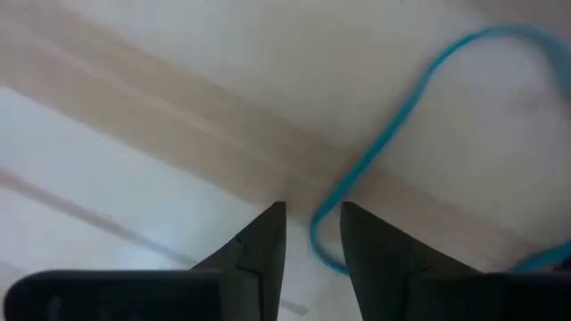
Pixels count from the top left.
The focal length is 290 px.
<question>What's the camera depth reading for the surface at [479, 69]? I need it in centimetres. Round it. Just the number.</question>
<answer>9</answer>
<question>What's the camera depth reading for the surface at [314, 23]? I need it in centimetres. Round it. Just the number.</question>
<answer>9</answer>
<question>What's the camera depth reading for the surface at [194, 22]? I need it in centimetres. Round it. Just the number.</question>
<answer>9</answer>
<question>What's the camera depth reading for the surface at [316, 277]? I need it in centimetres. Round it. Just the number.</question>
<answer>13</answer>
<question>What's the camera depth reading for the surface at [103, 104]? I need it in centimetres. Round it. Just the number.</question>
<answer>10</answer>
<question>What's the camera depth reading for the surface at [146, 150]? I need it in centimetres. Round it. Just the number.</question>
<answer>11</answer>
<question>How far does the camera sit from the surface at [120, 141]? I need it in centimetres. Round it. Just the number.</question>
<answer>11</answer>
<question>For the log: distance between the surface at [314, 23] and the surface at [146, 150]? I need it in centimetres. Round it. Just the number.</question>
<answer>8</answer>
